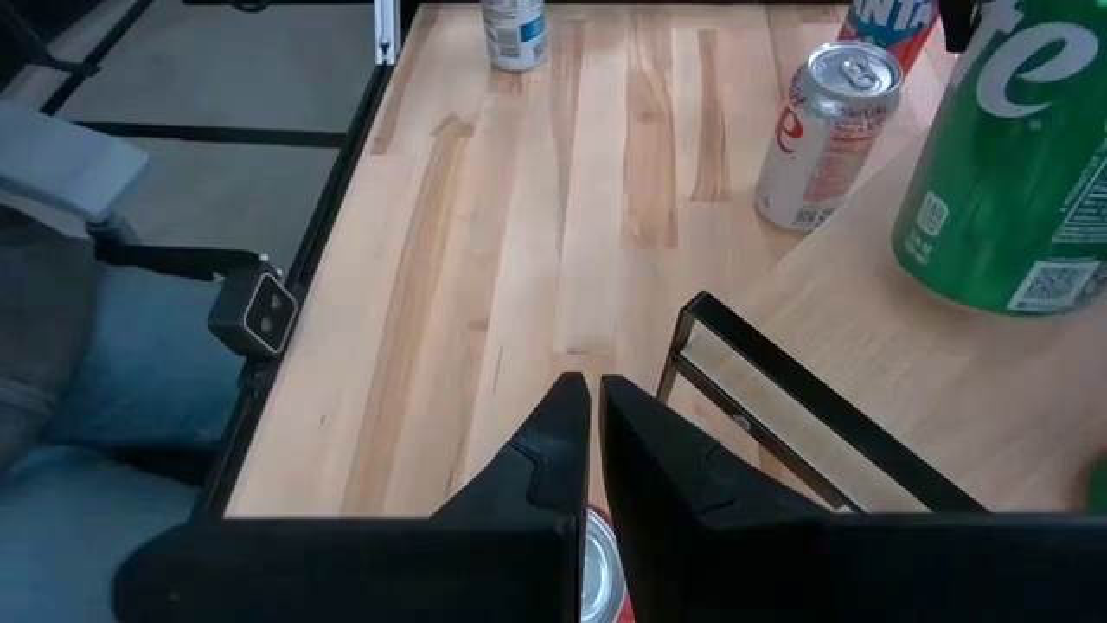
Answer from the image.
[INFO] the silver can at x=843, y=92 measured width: 5.9 cm.
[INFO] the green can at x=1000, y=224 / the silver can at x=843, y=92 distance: 18.9 cm.
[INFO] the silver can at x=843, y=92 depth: 32.9 cm.
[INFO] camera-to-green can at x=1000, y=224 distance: 17.3 cm.
